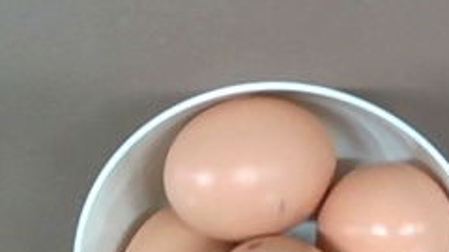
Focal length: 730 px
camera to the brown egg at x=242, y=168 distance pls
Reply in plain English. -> Its depth is about 194 mm.
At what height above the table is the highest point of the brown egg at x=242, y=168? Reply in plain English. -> Its top is 52 mm up.
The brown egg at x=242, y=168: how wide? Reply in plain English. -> 48 mm
